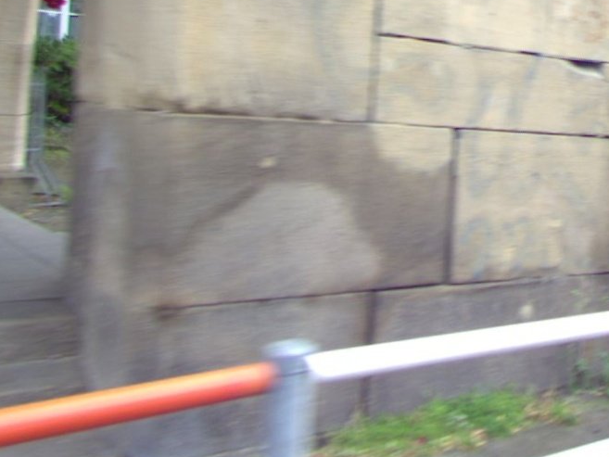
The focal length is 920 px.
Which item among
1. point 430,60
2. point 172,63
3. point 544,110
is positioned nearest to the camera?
point 172,63

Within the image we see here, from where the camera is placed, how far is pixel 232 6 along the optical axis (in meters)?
3.12

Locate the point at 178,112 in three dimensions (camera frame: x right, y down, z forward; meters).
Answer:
(-0.40, -0.37, 3.12)

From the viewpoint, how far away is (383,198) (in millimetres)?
3519

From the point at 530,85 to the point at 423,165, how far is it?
644mm

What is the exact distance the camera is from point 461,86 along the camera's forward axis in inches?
144

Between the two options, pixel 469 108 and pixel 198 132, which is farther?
pixel 469 108

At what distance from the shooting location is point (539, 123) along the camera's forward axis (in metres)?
3.89

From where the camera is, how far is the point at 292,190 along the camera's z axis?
3330 mm

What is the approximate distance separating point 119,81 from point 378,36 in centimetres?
94

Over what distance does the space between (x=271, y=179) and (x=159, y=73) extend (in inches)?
20.3

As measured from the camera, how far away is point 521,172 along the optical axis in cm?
386

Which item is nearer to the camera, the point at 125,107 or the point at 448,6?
the point at 125,107

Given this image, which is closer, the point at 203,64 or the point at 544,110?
the point at 203,64

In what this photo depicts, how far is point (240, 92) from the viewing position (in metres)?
3.20

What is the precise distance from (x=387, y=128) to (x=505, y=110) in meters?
0.60

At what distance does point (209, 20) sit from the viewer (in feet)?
10.2

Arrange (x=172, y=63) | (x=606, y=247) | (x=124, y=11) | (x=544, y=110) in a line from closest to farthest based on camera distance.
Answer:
(x=172, y=63) → (x=124, y=11) → (x=544, y=110) → (x=606, y=247)

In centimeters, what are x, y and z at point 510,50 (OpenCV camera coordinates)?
(86, -71, 374)

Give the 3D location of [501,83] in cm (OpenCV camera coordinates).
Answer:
(82, -57, 375)

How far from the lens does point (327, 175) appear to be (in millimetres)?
3373

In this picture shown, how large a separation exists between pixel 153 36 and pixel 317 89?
1.97 ft

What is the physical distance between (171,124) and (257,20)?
0.44 meters
